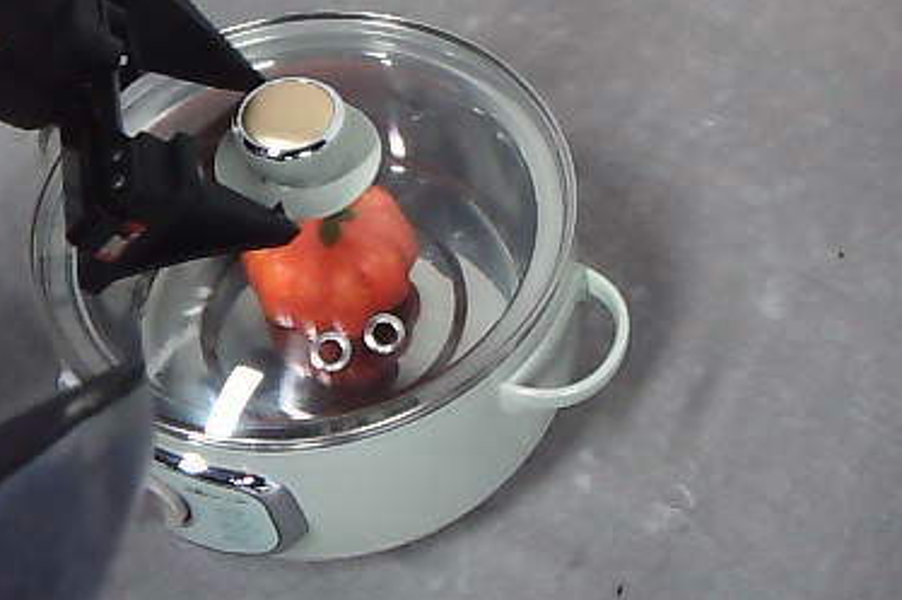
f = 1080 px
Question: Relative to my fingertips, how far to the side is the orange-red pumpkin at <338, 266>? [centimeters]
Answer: 9.1 cm left

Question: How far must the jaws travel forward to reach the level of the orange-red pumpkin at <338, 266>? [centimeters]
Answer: 34.4 cm

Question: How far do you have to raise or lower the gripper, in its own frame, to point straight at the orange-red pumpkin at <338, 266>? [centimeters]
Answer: 14.8 cm down

